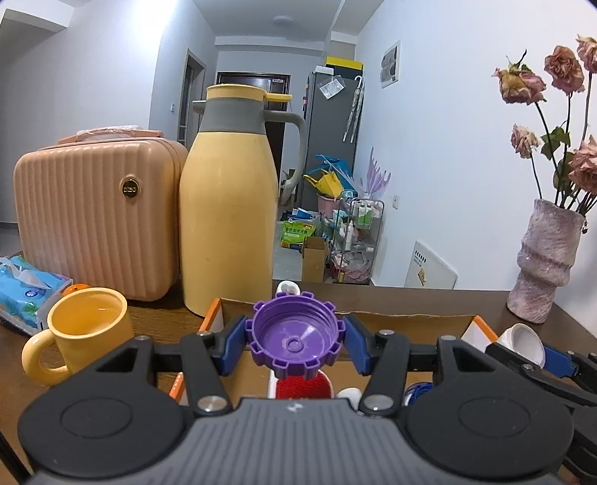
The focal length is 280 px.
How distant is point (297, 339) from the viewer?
14.8 centimetres

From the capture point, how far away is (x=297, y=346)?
0.472ft

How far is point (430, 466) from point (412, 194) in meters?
1.68

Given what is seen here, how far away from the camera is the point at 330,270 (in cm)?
224.6

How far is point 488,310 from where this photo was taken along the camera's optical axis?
18.50 inches

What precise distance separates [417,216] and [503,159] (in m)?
0.69

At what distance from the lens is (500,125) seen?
79.3 centimetres

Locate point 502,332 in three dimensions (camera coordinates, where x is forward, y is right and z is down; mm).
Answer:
(398, 370, 158)

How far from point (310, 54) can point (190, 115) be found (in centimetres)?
211.9

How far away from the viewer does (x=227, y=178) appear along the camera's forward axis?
1.085ft

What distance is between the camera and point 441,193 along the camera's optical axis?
48.92 inches

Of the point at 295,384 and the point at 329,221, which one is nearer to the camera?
the point at 295,384

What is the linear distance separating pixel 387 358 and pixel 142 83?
2844 millimetres

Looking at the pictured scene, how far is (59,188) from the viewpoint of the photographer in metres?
0.29

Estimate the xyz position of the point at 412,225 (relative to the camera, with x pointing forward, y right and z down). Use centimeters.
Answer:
(153.0, 65.0, -9.7)

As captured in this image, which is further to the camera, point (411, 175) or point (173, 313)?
point (411, 175)

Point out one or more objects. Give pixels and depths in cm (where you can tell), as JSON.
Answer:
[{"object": "yellow thermos jug", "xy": [229, 210], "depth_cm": 34.1}, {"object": "purple notched lid", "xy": [295, 340], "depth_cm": 14.7}, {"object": "yellow mug", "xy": [85, 332]}, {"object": "roll", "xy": [526, 345], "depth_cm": 16.2}, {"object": "tissue pack", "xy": [24, 290]}, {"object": "open orange-edged cardboard box", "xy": [408, 321], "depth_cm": 31.6}]

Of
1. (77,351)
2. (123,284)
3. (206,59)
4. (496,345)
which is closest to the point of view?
(496,345)
